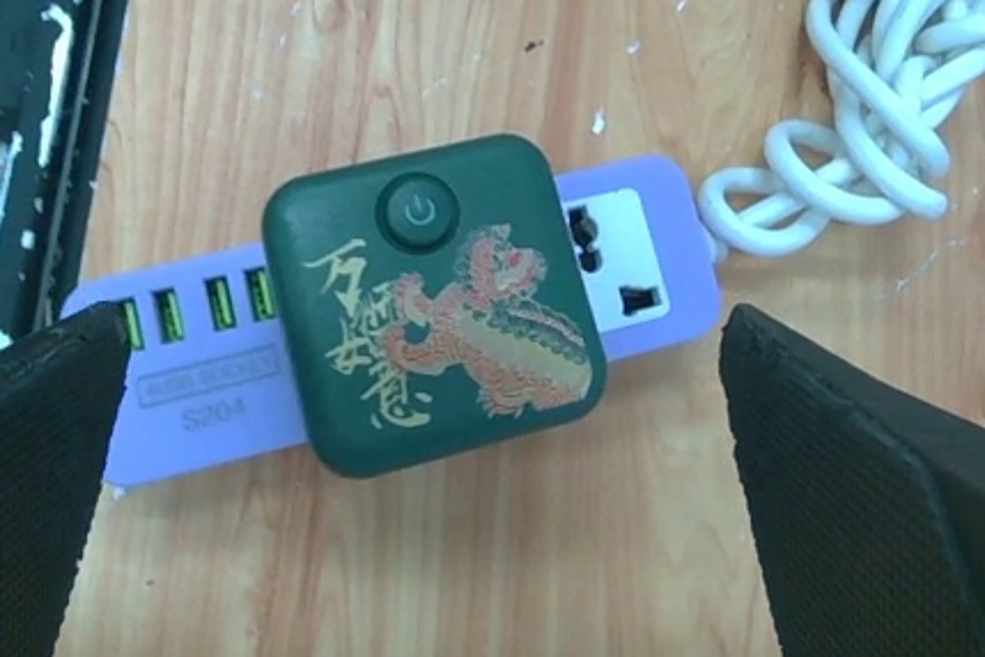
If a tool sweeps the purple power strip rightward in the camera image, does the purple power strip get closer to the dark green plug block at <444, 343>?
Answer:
yes
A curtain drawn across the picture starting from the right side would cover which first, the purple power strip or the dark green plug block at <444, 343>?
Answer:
the dark green plug block
